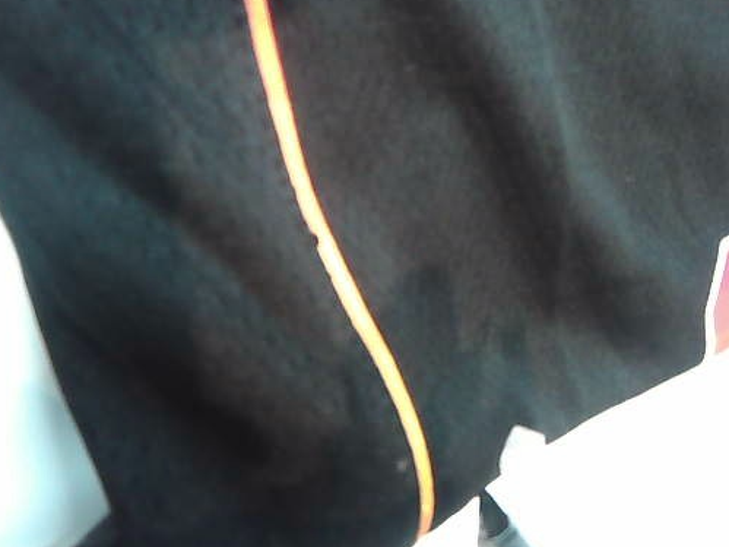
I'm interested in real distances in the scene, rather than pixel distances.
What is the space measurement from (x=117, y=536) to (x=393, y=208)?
0.062m

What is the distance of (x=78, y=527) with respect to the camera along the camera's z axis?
99 mm

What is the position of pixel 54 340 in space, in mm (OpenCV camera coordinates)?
(-41, 9, 89)

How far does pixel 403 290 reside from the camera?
113mm

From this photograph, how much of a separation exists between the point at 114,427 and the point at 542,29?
9.8 centimetres

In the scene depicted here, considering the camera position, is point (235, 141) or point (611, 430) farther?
point (611, 430)

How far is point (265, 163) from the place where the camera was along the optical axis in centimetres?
9.2

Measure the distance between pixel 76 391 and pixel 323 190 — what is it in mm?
44

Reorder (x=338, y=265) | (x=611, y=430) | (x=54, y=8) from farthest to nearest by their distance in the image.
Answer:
(x=611, y=430) > (x=338, y=265) > (x=54, y=8)

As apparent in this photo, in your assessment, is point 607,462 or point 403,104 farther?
point 607,462

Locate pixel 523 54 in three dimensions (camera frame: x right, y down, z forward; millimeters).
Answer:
(27, -38, 113)

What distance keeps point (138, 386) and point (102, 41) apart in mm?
46

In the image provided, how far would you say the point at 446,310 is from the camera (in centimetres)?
12.0

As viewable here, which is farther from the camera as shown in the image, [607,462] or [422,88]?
[607,462]

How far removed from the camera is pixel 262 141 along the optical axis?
9.1cm

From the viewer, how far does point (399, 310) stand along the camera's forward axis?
11.2 centimetres

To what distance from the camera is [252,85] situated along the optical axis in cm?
8.9

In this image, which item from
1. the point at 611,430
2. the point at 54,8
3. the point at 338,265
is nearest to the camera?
the point at 54,8

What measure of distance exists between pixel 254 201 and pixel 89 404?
36 mm

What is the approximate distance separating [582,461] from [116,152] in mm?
138

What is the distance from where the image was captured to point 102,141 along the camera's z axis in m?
0.082

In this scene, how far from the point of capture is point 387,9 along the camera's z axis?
10.0cm

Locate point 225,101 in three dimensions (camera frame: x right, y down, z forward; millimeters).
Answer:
(-18, -23, 87)
